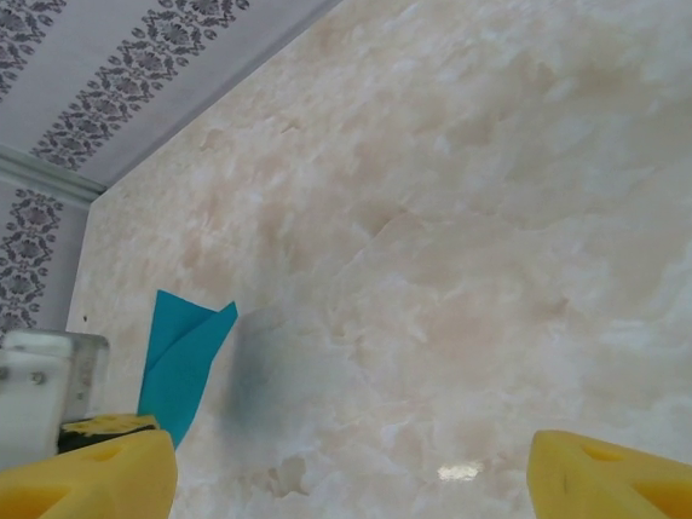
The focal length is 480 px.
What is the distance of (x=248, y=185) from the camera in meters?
0.484

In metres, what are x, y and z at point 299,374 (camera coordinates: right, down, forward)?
(-0.035, 0.087, 0.359)

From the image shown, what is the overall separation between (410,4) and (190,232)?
1.062 ft

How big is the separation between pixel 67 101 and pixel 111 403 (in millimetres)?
408

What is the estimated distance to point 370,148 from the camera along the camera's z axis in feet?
1.248

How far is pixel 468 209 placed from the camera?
30.4cm

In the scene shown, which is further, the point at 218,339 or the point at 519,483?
the point at 218,339

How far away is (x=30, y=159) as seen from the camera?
746 millimetres

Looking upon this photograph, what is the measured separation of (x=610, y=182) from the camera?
0.821 ft

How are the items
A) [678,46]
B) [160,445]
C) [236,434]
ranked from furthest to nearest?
[236,434], [678,46], [160,445]

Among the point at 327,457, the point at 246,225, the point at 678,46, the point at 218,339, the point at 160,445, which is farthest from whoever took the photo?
the point at 246,225

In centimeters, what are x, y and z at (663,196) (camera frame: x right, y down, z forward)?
(15.6, -3.1, 23.1)

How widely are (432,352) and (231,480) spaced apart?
0.206m

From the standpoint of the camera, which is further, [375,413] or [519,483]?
[375,413]

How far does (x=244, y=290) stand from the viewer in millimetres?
436

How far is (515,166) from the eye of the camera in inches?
11.42

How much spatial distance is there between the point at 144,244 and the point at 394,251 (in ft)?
1.319

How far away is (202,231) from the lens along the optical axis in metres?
0.519

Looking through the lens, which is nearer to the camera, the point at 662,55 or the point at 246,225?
the point at 662,55

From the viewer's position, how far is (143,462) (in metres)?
0.080

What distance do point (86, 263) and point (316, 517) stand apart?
1.952ft

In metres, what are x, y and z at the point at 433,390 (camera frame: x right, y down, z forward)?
(0.052, 0.078, 0.282)

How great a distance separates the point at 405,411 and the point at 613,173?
17.9cm
